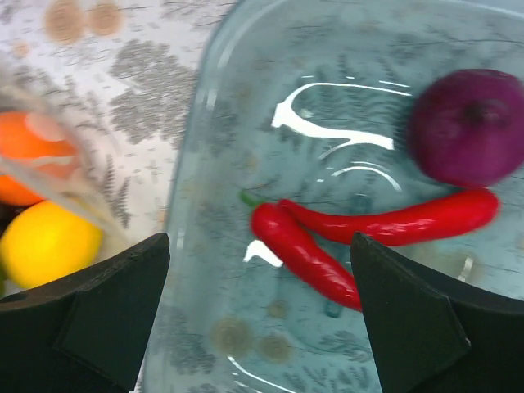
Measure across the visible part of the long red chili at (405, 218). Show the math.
Physical size ≈ 13.3 cm
Edge pixels: (303, 225), (496, 213)
Size in pixels = √((496 - 303)² + (225 - 213)²) = 193 px
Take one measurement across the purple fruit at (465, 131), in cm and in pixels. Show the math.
Physical size ≈ 7.5 cm
Edge pixels: (465, 70), (465, 186)
Size in pixels = 186 - 70 = 116 px
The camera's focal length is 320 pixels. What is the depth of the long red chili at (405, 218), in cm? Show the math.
Depth = focal length × physical size / size in pixels = 320 × 13.3 / 193 = 22.1 cm
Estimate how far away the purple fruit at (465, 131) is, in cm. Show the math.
Depth = focal length × physical size / size in pixels = 320 × 7.5 / 116 = 20.7 cm
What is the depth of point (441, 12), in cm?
23.8
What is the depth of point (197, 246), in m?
0.291
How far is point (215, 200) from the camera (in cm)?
28.4
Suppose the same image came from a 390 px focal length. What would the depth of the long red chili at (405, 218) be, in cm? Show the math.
Depth = focal length × physical size / size in pixels = 390 × 13.3 / 193 = 26.9 cm
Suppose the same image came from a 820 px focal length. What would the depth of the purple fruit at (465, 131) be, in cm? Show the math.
Depth = focal length × physical size / size in pixels = 820 × 7.5 / 116 = 53.0 cm
